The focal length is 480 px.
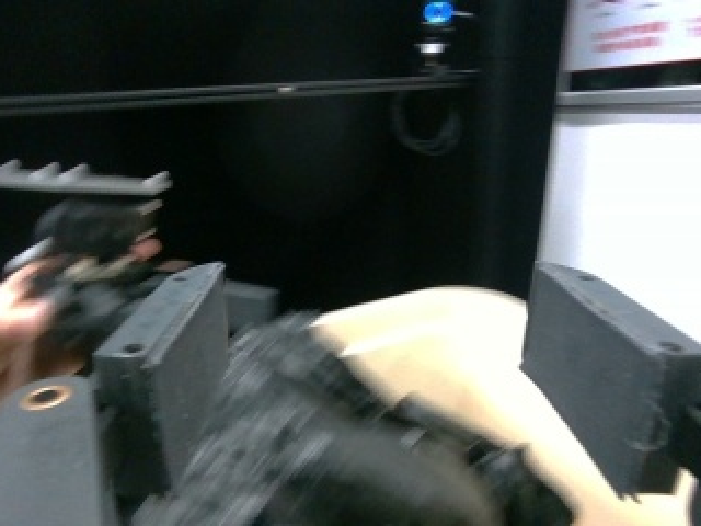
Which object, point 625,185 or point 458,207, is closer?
point 625,185

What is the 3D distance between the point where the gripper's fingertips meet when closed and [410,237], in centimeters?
165.9

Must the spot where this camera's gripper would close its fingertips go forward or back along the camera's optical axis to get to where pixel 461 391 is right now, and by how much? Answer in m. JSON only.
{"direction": "forward", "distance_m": 0.163}

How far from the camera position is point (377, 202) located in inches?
65.09

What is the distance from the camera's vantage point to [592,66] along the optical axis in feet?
5.131

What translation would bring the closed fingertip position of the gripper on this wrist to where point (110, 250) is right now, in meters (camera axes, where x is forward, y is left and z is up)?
(0.166, 0.148, 0.014)

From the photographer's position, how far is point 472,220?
1763 mm

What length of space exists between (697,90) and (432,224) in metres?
0.856

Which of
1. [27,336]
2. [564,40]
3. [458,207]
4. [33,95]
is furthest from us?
[458,207]

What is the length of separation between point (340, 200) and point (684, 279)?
1.090 meters

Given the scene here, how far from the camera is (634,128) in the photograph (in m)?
1.509

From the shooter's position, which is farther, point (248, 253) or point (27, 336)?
point (248, 253)

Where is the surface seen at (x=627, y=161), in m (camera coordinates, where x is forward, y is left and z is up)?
(1.549, -0.889, 0.328)

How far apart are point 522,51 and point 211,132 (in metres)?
0.979

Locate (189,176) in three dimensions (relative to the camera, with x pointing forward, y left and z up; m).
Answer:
(1.327, 0.455, 0.244)

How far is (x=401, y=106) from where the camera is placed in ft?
5.178

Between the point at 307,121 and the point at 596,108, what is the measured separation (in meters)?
0.961

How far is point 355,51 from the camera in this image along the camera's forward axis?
1437 millimetres

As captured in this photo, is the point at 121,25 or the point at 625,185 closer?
the point at 121,25

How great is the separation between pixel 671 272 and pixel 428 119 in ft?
2.997

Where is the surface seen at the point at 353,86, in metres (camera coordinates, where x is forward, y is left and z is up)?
(1.410, -0.008, 0.523)

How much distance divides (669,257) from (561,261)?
1.324 feet

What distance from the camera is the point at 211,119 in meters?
1.305

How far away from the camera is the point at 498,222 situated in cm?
167.8

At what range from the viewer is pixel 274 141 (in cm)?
141.4

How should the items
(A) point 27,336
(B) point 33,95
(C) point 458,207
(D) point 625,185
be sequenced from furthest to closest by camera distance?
(C) point 458,207, (D) point 625,185, (B) point 33,95, (A) point 27,336

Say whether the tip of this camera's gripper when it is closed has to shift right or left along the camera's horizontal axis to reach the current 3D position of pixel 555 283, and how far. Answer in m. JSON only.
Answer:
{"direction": "right", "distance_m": 0.035}
